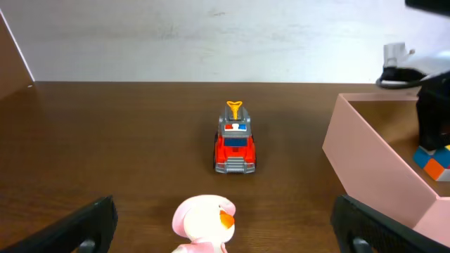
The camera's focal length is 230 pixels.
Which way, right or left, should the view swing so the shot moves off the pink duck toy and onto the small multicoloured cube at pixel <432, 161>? Right.
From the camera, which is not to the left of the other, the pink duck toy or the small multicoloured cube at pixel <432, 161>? The small multicoloured cube.
